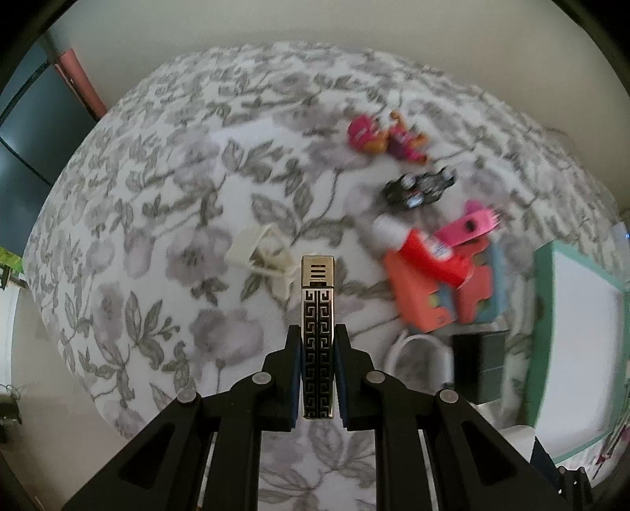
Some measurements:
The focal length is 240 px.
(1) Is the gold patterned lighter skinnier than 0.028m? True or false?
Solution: True.
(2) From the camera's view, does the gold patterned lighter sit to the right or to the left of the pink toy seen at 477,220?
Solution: Left.
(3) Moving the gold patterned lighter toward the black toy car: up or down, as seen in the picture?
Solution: Up.
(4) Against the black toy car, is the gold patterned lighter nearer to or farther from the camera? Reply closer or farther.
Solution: Closer.
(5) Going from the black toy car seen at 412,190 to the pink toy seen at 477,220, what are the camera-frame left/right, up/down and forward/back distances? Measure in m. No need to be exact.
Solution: Right 0.03m / down 0.03m / back 0.04m.
